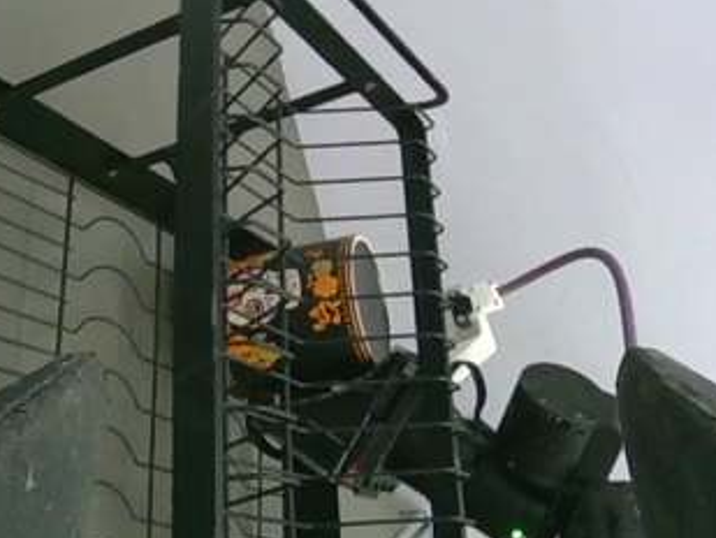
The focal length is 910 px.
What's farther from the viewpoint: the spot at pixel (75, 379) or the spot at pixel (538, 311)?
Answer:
the spot at pixel (538, 311)
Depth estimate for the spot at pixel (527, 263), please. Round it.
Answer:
roughly 0.93 m
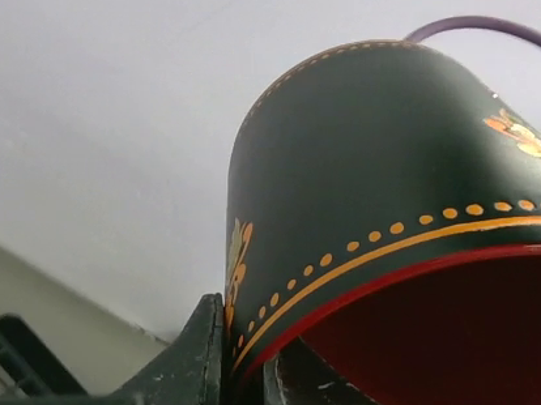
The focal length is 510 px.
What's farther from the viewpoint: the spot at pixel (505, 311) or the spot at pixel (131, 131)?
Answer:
the spot at pixel (131, 131)
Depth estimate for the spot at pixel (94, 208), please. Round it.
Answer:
roughly 0.75 m
